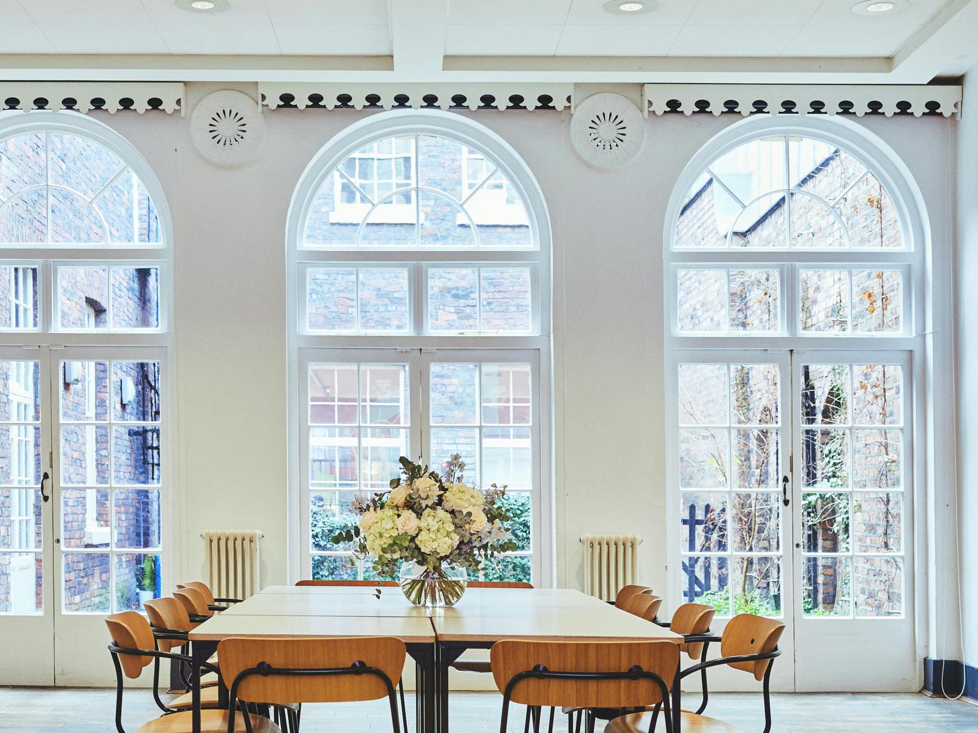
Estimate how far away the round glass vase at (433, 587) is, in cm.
404.3
